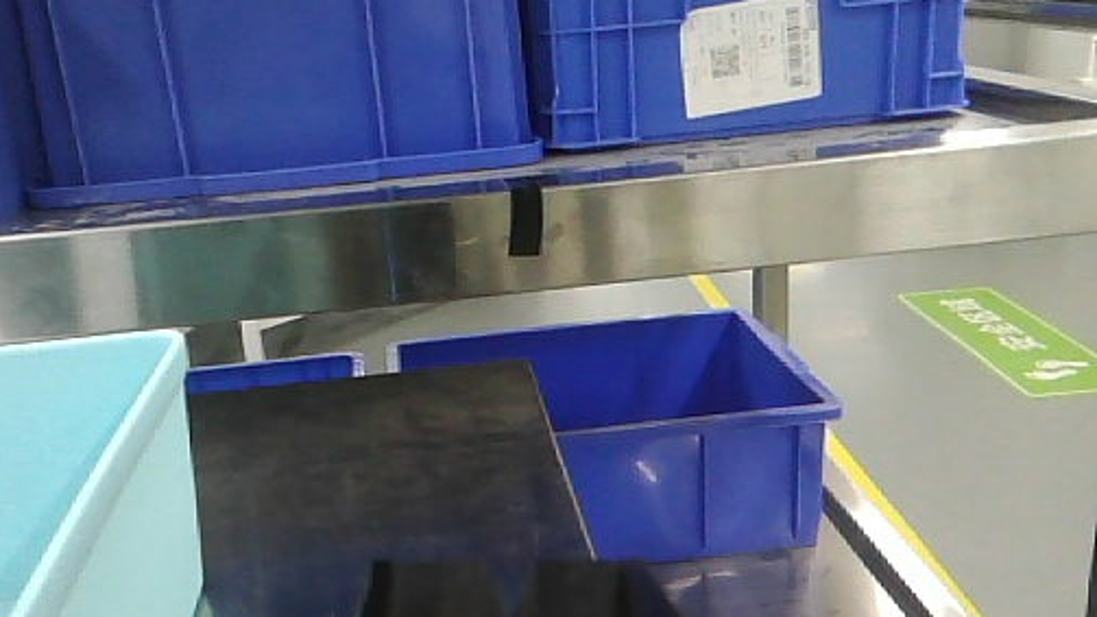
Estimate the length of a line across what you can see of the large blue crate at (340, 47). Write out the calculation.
Real span ≈ 32.6 cm
Endpoints: (34, 73), (518, 33)
Apparent span = √((518 - 34)² + (73 - 33)²) = 486 px
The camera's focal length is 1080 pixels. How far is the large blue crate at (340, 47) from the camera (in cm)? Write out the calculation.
Depth = focal length · real span / apparent span = 1080 · 32.6 / 486 = 72.4 cm
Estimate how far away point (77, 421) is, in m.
0.405
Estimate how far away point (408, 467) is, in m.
0.509
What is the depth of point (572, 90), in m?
0.767
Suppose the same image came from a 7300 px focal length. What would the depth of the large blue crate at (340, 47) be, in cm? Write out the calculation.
Depth = focal length · real span / apparent span = 7300 · 32.6 / 486 = 489.7 cm
